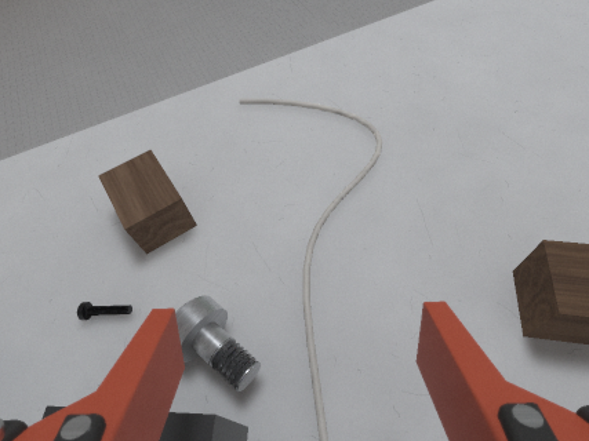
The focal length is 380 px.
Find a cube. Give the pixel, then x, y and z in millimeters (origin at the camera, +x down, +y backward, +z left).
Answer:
[580,294], at (31, -157, -119)

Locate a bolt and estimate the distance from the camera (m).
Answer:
[214, 342], 0.170 m

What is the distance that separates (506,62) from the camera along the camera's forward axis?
29.0 centimetres

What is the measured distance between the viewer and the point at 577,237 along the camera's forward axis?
0.21 m

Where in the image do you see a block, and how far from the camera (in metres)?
(146, 201), 0.209 metres

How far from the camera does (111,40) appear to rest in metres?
1.46

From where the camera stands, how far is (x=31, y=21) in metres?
1.58

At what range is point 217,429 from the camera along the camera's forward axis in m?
0.12

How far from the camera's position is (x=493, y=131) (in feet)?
0.83

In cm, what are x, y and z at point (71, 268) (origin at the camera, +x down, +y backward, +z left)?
(2.8, -22.4, 13.2)

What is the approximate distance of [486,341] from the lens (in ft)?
0.60

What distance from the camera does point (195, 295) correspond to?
8.19 inches
